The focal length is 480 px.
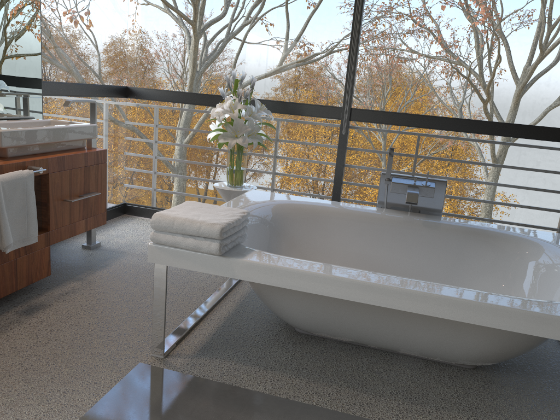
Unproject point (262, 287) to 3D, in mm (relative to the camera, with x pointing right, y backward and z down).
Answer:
(-78, -2205, 374)

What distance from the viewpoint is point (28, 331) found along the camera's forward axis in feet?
7.15

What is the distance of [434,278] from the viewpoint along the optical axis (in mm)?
2728

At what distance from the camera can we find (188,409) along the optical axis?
1.76 metres

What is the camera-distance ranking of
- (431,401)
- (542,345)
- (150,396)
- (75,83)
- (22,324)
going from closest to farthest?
(150,396)
(431,401)
(22,324)
(542,345)
(75,83)

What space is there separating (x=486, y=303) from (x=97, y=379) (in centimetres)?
148

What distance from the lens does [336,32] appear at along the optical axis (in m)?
5.26

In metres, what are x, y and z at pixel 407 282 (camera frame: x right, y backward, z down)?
(0.47, -1.79, 0.29)

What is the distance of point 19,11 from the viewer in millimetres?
2789

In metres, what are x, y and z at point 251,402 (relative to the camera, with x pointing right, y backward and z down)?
(-0.11, -1.83, 0.74)

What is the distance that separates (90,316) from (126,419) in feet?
2.70

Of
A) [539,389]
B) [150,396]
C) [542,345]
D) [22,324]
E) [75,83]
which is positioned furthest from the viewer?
[75,83]

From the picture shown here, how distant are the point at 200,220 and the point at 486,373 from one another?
1451 mm

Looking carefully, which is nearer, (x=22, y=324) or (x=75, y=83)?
(x=22, y=324)

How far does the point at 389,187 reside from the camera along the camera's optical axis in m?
3.03

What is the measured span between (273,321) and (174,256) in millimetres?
770

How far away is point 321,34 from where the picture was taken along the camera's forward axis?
5.37 metres

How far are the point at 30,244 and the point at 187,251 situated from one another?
1.07 m

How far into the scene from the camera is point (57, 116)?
24.6 feet

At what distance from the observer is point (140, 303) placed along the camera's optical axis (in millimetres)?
2553

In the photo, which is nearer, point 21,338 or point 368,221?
point 21,338

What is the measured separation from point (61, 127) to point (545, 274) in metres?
2.66
